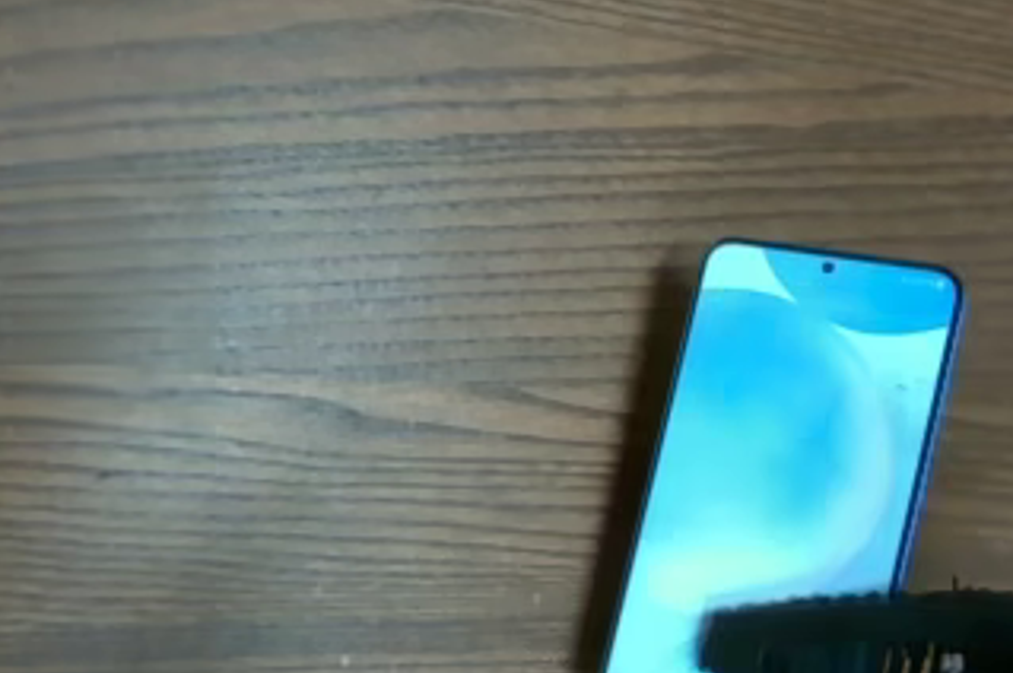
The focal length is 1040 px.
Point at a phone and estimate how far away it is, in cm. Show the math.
Pixel: (817, 350)
Edge pixels: (648, 482), (911, 546)
Size in pixels = √((911 - 648)² + (546 - 482)²) = 271 px
Physical size ≈ 7.5 cm
Distance from the camera = focal length × physical size / size in pixels = 1040 × 7.5 / 271 = 28.8 cm
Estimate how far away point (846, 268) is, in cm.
30.6
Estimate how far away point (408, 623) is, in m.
0.317
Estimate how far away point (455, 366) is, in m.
0.325
